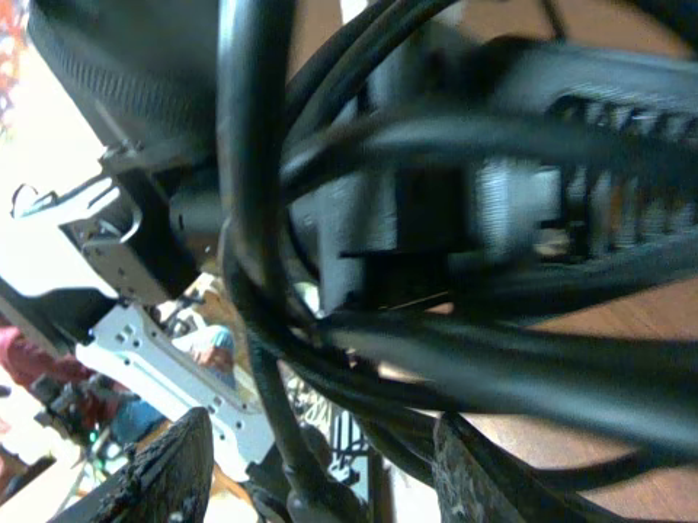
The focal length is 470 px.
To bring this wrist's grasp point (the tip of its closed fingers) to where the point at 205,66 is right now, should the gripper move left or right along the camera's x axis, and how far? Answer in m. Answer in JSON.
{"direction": "left", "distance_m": 0.040}

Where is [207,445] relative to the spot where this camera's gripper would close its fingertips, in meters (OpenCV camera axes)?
(-0.023, 0.000, -0.006)

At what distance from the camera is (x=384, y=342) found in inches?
3.78

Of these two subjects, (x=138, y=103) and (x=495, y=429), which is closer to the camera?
(x=138, y=103)

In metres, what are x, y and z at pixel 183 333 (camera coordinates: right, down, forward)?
(-0.759, 0.330, 2.134)

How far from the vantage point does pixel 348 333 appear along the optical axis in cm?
10.0

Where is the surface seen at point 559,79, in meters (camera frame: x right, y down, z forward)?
(0.044, -0.039, 0.101)

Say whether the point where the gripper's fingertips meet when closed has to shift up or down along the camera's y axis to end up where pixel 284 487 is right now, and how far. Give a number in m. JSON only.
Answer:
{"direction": "down", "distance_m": 0.169}

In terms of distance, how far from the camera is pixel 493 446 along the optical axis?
0.08 metres

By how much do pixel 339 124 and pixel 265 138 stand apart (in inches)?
0.99

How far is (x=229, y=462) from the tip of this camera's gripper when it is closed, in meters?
0.37

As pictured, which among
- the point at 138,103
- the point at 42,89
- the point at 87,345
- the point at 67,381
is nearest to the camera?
the point at 138,103

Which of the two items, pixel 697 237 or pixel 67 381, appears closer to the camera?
pixel 697 237

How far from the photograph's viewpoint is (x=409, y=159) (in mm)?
98

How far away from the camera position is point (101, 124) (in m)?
0.16

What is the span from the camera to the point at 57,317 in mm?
386

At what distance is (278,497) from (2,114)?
270.9 cm

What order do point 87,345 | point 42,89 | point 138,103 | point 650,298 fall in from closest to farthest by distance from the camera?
point 138,103, point 87,345, point 650,298, point 42,89

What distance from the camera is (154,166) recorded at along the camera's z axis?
163 mm

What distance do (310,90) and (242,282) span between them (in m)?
0.04

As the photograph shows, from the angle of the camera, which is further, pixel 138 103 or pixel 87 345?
pixel 87 345

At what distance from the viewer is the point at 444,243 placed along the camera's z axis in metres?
0.11

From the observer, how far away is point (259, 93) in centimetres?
6.9

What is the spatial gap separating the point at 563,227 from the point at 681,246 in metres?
0.02

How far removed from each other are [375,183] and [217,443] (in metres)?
0.39

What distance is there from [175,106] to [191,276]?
0.272 ft

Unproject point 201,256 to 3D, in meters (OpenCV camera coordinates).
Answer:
(-0.060, -0.002, 0.190)
